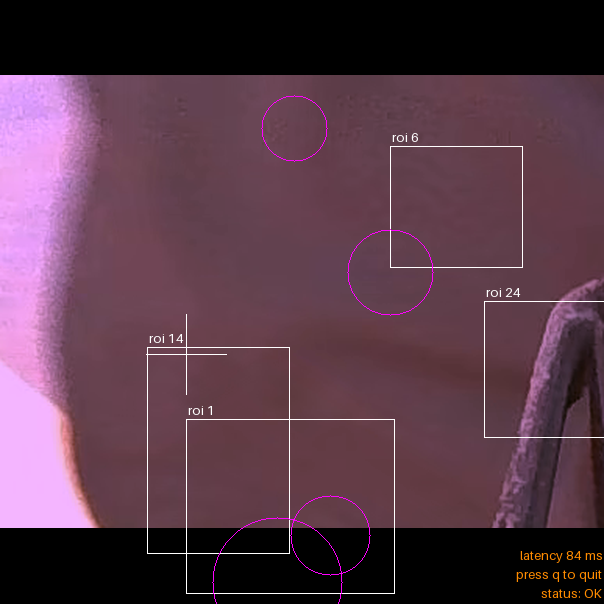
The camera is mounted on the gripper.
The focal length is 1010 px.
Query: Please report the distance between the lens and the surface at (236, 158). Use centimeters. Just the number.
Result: 23.2
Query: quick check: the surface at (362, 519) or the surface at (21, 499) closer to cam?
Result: surface at (362, 519)
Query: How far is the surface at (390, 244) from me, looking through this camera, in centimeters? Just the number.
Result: 20.8
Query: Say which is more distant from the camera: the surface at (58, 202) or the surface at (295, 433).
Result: surface at (58, 202)
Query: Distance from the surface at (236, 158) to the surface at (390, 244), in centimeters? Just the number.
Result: 4.4
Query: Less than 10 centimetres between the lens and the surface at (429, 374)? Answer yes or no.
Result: No.
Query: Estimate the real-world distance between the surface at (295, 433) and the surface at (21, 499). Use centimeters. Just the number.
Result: 121.1
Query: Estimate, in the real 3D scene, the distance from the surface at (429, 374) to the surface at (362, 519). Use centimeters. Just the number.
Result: 4.5
